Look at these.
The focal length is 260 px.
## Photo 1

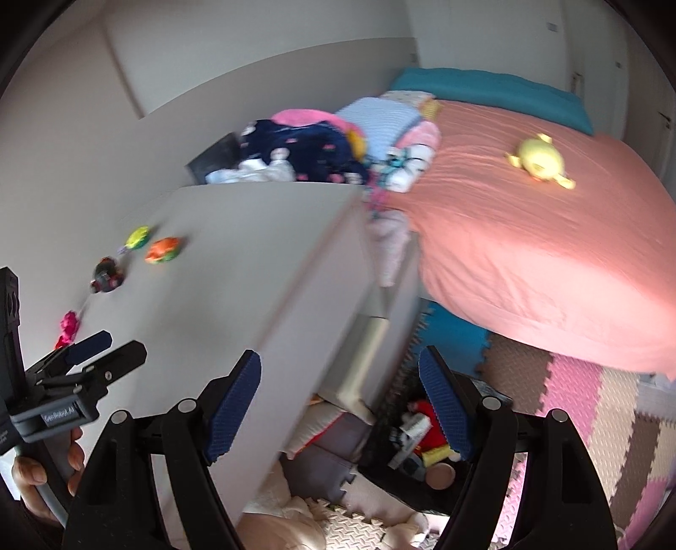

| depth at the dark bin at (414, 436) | 25.3 inches |
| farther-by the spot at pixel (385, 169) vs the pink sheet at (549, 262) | 7.4 inches |
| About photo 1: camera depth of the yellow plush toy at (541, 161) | 23.5 inches |
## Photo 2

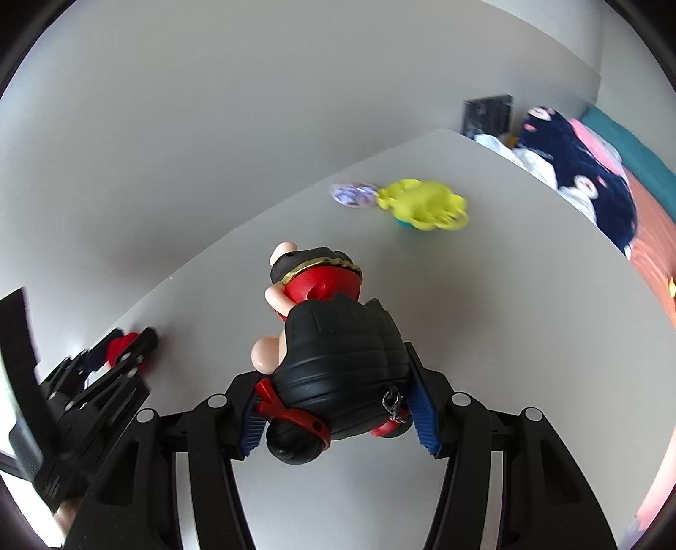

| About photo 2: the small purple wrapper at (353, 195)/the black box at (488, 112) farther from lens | the black box |
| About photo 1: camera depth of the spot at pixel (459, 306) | 31.2 inches |
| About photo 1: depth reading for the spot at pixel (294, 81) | 28.2 inches |
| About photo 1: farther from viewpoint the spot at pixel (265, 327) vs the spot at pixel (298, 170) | the spot at pixel (298, 170) |
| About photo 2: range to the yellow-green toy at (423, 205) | 7.0 inches |
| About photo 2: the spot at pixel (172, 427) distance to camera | 2.5 inches |
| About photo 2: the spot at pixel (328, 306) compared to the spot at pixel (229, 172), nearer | the spot at pixel (328, 306) |
